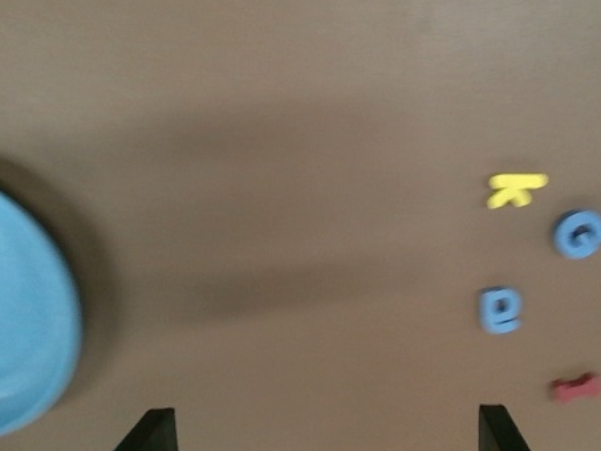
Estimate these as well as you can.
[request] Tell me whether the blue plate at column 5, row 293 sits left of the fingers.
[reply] yes
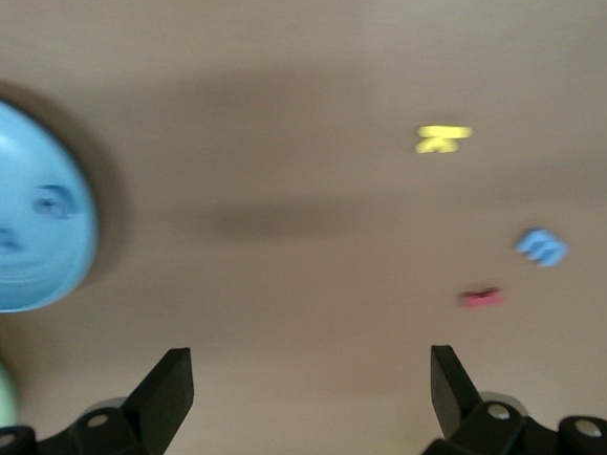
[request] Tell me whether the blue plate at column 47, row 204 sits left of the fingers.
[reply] yes
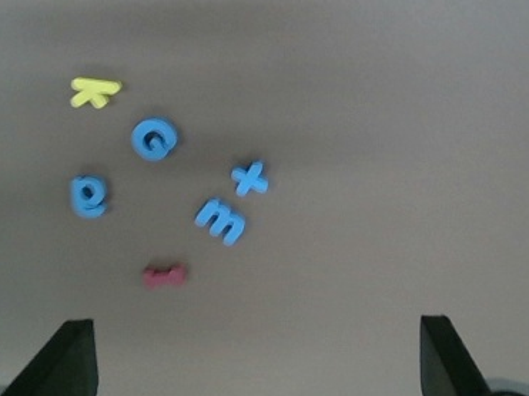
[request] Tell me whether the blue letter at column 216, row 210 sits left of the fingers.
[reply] yes
